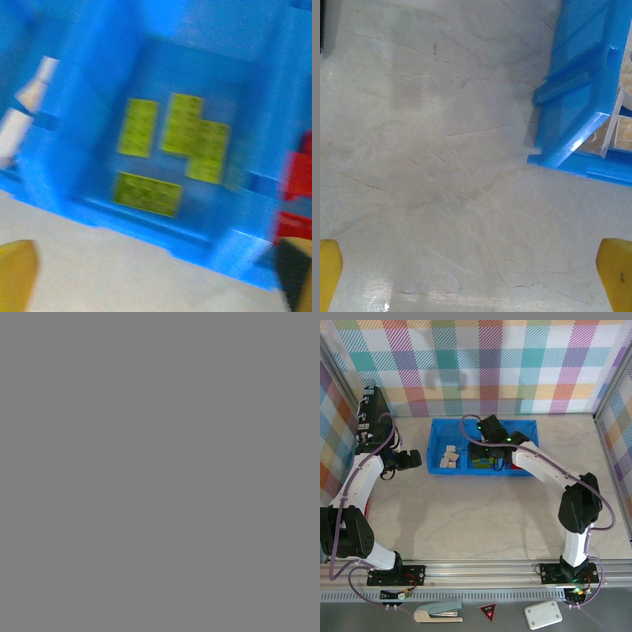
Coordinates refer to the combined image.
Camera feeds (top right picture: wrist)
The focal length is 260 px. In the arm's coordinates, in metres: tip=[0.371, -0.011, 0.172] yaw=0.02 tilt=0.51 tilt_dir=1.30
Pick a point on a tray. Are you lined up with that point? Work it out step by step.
Tray: at (580, 110)
Where the gripper would land: (442, 199)
Error right in the picture ≈ 0.082 m
Error up in the picture ≈ 0.066 m
Picture right, in the arm's axes = (cos(yaw), sin(yaw)) = (cos(0.02), sin(0.02)) = (1.000, 0.020)
Picture up, in the arm's axes = (-sin(yaw), cos(yaw)) = (-0.020, 1.000)
Move = error right · picture right + error up · picture up = 0.082 · (1.000, 0.020) + 0.066 · (-0.020, 1.000) = (0.081, 0.068) m
New position = tip + move = (0.371, -0.011) + (0.081, 0.068) = (0.452, 0.057) m
Length of the move = √(0.081² + 0.068²) = 0.106 m
Lined up (within 0.02 m)? 0.106 ≥ 0.02, so no
